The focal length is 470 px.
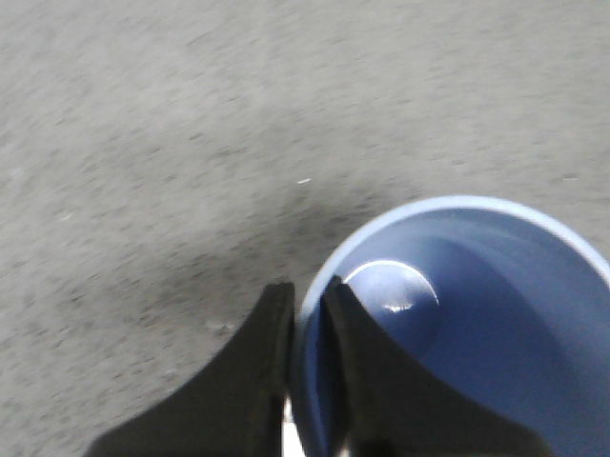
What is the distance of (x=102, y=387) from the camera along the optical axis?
21.7 centimetres

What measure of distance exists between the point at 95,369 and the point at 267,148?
0.136 meters

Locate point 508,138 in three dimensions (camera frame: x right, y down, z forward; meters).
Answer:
(0.115, -0.039, 0.268)

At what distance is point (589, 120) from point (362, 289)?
185 millimetres

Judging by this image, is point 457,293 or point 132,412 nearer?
point 457,293

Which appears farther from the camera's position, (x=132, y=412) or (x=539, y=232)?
(x=132, y=412)

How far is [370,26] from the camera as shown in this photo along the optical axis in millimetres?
275

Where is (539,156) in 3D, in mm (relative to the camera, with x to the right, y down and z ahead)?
(133, -29, 267)

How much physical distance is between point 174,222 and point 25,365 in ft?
0.302

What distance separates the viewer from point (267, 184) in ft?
0.810

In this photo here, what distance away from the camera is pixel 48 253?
0.228 m

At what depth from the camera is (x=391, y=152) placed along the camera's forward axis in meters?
0.258

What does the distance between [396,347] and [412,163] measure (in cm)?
18.5

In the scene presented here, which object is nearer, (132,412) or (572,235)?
(572,235)

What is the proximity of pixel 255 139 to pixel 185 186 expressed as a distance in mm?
45

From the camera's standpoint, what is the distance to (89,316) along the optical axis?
223 millimetres

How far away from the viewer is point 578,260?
12.7 centimetres

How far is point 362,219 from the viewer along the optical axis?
0.248m

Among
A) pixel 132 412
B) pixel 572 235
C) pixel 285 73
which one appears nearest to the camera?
pixel 572 235

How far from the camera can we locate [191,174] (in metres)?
0.244

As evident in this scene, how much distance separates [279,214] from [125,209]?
3.06 inches

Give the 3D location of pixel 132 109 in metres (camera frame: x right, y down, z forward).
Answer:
(-0.092, -0.052, 0.249)

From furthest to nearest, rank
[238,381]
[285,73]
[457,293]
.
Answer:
[285,73] → [457,293] → [238,381]
